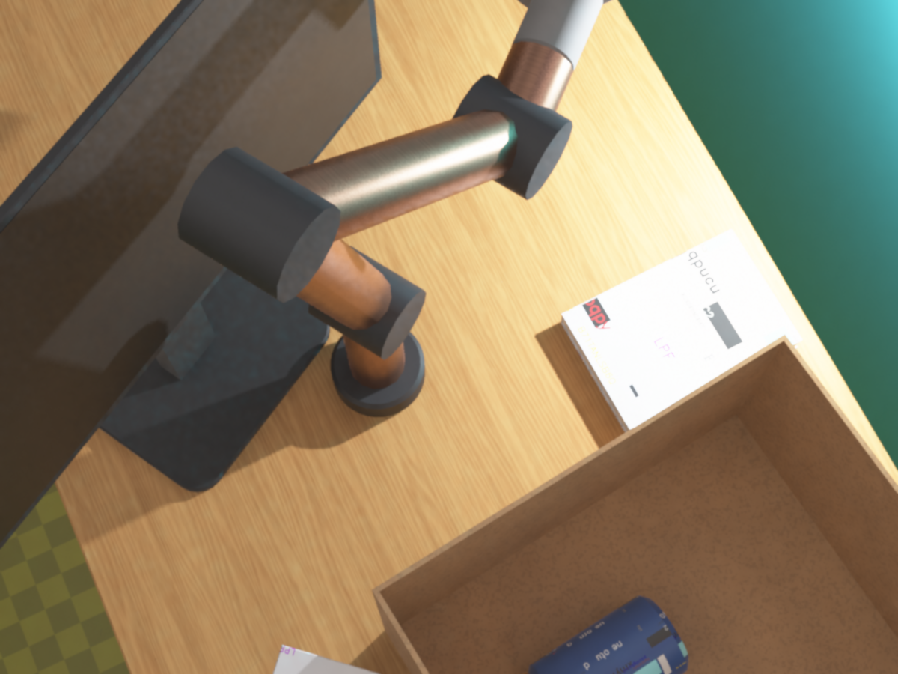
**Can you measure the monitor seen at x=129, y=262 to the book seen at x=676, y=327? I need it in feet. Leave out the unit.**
1.8

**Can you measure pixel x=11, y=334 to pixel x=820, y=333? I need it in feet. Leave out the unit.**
4.5

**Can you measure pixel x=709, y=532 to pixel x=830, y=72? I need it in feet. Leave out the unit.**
2.1

